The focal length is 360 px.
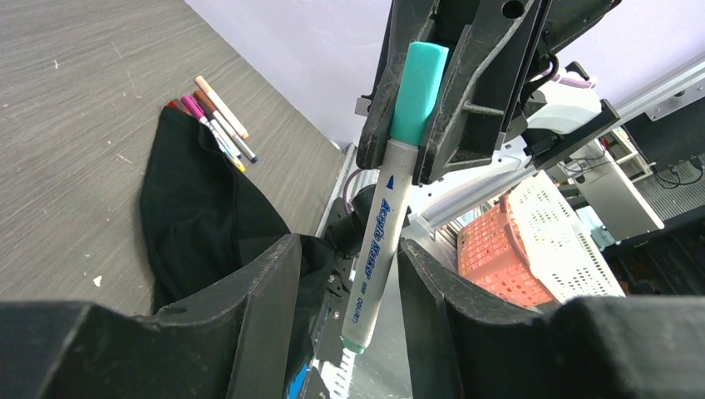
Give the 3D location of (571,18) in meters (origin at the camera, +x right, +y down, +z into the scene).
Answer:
(0.132, -0.110, 0.214)

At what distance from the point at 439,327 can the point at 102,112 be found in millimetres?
494

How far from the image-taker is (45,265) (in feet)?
1.028

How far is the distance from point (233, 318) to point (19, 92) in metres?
0.468

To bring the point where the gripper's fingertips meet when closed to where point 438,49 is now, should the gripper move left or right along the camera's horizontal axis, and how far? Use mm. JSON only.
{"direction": "right", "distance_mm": 27}

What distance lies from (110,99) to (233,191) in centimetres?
18.8

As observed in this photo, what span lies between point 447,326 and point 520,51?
5.22 inches

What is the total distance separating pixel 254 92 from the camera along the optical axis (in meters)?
0.677

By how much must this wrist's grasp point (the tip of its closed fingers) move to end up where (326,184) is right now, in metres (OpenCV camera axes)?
(-0.047, -0.051, 0.540)

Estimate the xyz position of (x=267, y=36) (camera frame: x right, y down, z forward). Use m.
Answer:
(-0.171, -0.331, 0.720)

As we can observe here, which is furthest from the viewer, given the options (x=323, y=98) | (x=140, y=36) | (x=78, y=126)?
(x=323, y=98)

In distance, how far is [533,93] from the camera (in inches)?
12.15

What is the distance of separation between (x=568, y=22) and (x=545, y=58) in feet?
0.132

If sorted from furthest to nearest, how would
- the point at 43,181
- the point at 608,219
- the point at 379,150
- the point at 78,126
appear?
the point at 608,219 → the point at 78,126 → the point at 43,181 → the point at 379,150

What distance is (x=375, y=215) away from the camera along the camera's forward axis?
0.127 meters

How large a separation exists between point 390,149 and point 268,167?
50.3 cm

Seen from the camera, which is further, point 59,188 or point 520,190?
point 520,190

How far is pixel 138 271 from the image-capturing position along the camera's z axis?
0.366 meters

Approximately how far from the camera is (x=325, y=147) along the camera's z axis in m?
0.759

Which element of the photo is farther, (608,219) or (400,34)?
(608,219)

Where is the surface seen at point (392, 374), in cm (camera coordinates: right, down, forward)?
(6.2, 26.5, 54.9)

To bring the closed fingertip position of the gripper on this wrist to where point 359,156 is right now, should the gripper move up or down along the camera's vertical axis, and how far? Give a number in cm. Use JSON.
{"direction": "up", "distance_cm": 3.2}

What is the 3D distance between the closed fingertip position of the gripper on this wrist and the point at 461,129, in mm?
71

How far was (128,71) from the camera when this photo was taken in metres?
0.489

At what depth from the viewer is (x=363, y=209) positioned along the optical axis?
1.746 feet

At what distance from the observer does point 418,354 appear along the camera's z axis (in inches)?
3.90
